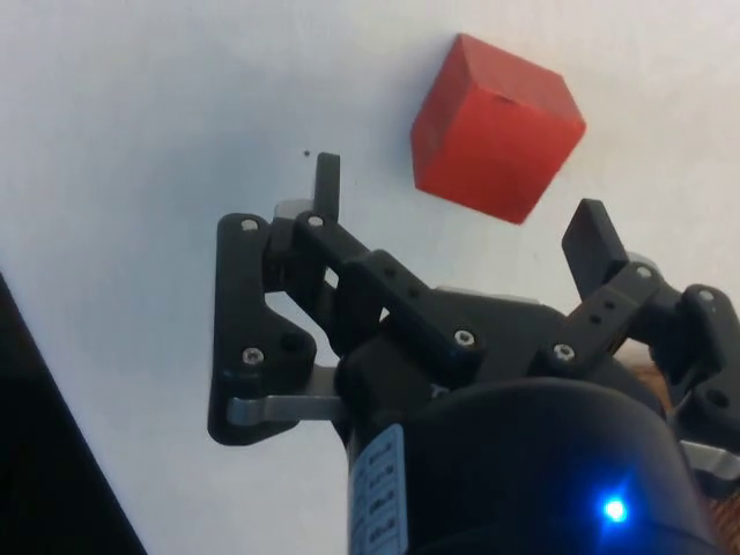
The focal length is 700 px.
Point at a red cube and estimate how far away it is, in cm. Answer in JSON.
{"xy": [500, 124], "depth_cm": 25.7}
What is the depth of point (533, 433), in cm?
11.0
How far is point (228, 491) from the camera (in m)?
0.50
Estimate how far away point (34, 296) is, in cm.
37.9
